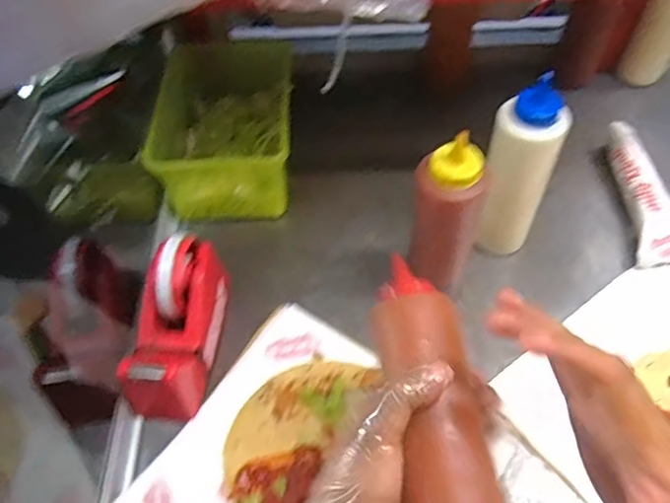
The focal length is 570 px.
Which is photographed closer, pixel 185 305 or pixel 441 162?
pixel 441 162

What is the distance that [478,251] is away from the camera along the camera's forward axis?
0.637 metres

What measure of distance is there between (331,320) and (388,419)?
25.4 centimetres

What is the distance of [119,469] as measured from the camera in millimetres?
498

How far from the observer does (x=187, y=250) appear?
54.4 centimetres

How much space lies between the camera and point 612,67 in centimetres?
79.2

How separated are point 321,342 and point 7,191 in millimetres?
672

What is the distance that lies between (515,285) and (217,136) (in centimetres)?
40.2

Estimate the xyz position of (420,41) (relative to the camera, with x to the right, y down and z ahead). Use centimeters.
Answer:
(11.6, -28.6, 77.3)

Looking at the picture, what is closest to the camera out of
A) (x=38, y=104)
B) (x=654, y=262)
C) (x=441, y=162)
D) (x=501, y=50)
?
(x=441, y=162)

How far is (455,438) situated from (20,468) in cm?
40.7

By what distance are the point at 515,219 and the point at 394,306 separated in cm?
25.0

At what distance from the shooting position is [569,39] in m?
0.780

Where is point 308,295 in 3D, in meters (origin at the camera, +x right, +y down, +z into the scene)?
(-0.028, 0.047, 0.603)

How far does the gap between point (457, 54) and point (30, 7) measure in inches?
36.97

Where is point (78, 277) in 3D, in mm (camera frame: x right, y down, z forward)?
(-237, 24, 523)

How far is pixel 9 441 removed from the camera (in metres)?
0.540

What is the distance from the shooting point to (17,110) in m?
1.199

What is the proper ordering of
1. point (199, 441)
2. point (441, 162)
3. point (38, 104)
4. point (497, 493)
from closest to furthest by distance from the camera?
point (497, 493)
point (441, 162)
point (199, 441)
point (38, 104)

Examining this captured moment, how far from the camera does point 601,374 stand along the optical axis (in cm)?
27.6

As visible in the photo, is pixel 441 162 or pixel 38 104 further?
pixel 38 104

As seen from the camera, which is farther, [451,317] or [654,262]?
[654,262]

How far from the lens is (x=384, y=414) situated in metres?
0.329
